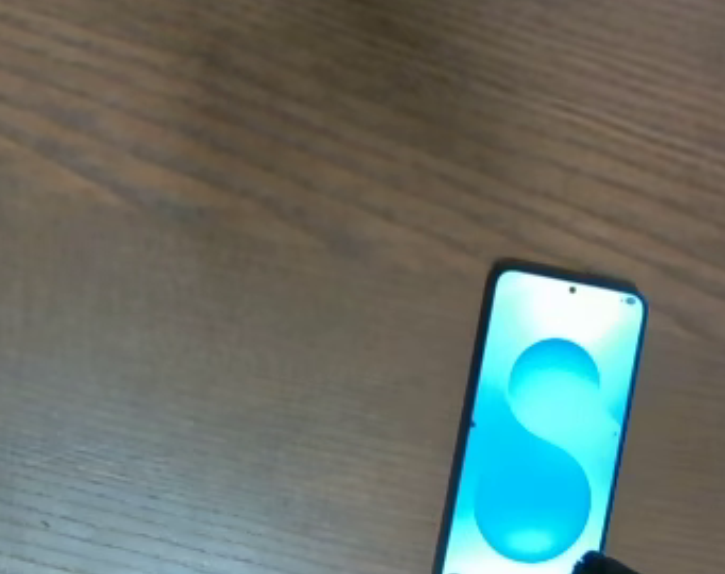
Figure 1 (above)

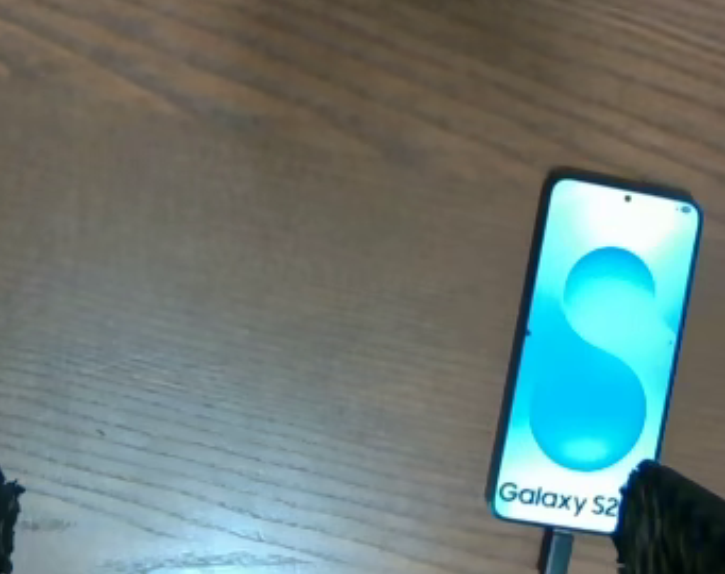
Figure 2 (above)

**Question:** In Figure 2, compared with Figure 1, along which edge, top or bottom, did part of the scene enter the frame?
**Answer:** bottom

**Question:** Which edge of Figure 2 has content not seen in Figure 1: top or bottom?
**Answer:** bottom

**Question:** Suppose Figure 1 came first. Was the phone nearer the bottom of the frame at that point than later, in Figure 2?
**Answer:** yes

